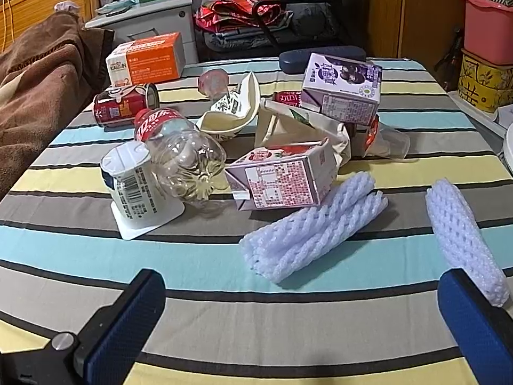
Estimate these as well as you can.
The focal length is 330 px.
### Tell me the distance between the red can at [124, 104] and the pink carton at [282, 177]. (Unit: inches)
I'd say 10.5 in.

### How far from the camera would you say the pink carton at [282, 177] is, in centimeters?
It's roughly 22.0 cm from the lens.

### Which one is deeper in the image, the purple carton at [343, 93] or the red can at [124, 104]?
I'd go with the red can.

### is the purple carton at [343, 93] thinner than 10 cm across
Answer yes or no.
Yes

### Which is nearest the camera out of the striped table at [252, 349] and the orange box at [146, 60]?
Closer: the striped table

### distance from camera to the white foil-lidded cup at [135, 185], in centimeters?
Somewhere near 22.3 cm.

